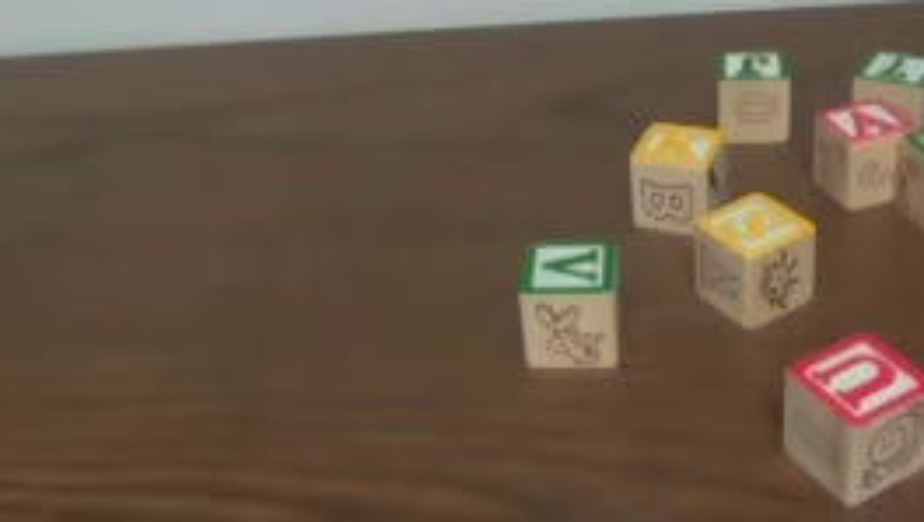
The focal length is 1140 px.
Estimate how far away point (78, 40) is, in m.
0.642
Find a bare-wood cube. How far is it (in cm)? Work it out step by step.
Position in the image: (862, 394)
Edge pixels: (803, 360), (914, 472)
Apparent size = √((914 − 803)² + (472 − 360)²) = 158 px
Real size ≈ 4.4 cm
Depth = focal length × real size ÷ apparent size = 1140 × 4.4 ÷ 158 = 31.7 cm
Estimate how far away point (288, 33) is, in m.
0.635
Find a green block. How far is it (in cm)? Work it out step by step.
Position in the image: (565, 264)
Edge pixels: (526, 266), (614, 266)
Apparent size = 614 − 526 = 88 px
Real size ≈ 2.8 cm
Depth = focal length × real size ÷ apparent size = 1140 × 2.8 ÷ 88 = 36.3 cm
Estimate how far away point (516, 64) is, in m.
0.579
